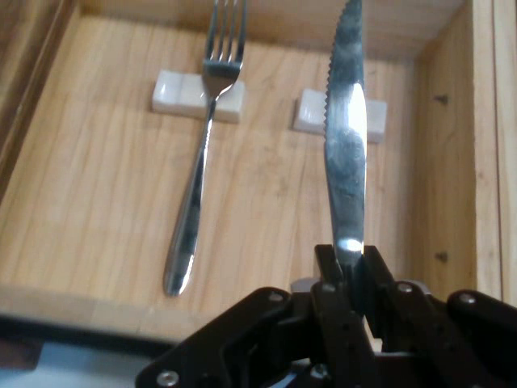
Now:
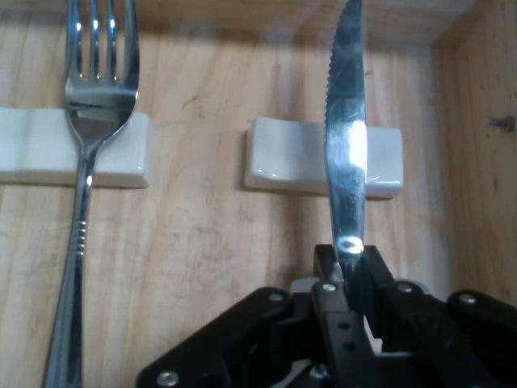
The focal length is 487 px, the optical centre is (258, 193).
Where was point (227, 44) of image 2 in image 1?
[291, 49]
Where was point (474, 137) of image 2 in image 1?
[430, 111]
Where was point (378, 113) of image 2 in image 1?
[377, 95]
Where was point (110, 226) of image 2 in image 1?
[218, 141]
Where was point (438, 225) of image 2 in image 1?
[404, 160]
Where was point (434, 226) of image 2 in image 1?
[401, 161]
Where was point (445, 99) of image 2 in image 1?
[419, 91]
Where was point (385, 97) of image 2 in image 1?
[382, 87]
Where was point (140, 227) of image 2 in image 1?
[234, 143]
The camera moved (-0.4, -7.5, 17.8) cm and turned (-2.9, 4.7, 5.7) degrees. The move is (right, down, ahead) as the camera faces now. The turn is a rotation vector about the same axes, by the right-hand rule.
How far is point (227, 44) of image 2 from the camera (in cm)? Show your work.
Match in image 1: (291, 49)
Lens distortion: small
With the camera's turn undone = (291, 49) rotated by (2.9, -4.7, -5.7) degrees = (235, 21)
Parallax in y = 21 - 44 = -23 px
Pixels from centre = 21 - 193 = -172 px
Depth = (focal length * move down - pixels from centre * move ahead) / parallax = (487 * (-7.5) - (-172) * 17.8) / (-23) = (-3652.5 - (-3061.6)) / (-23) = -590.9 / (-23) = 25.7 cm
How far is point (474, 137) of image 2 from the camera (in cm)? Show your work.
Match in image 1: (430, 111)
Lens distortion: small
With the camera's turn undone = (430, 111) rotated by (2.9, -4.7, -5.7) degrees = (378, 73)
Parallax in x = 378 - 474 = -96 px
Pixels from centre = 378 - 258 = 120 px
Depth = (focal length * move right - pixels from centre * move ahead) / parallax = (487 * (-0.4) - 120 * 17.8) / (-96) = (-194.8 - 2136) / (-96) = -2330.8 / (-96) = 24.3 cm
